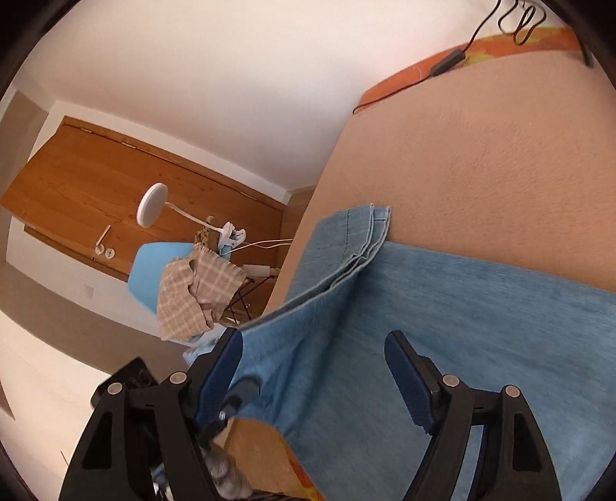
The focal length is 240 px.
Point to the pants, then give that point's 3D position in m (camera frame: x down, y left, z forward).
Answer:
[462, 316], at (0.033, -0.099, 0.132)

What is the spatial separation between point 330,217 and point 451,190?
7.48 inches

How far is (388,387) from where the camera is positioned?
6.42 inches

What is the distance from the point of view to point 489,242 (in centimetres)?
13.5

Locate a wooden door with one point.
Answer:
(96,185)

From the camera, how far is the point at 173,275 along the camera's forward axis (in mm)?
696

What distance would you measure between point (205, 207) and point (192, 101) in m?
0.721

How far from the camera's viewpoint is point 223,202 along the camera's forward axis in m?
1.503

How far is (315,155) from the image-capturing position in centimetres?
100.0

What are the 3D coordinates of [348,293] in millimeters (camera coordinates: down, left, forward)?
(26, -37, 233)

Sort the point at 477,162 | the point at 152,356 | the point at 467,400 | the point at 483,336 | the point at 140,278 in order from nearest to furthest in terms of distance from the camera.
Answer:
the point at 467,400 < the point at 483,336 < the point at 477,162 < the point at 140,278 < the point at 152,356

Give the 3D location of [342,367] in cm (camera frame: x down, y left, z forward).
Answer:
(9.4, -3.0, 21.0)

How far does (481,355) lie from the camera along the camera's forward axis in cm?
10.8

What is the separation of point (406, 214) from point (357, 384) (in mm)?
166

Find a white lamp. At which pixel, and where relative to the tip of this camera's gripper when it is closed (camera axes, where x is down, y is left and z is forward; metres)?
(152, 204), offset (-0.164, 0.328, 0.272)

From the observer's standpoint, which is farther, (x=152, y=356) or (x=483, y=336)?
(x=152, y=356)

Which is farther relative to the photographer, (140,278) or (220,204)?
(220,204)

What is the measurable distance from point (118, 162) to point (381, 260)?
5.494 feet

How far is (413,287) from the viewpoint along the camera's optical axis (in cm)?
18.0

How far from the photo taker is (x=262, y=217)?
167.0 centimetres
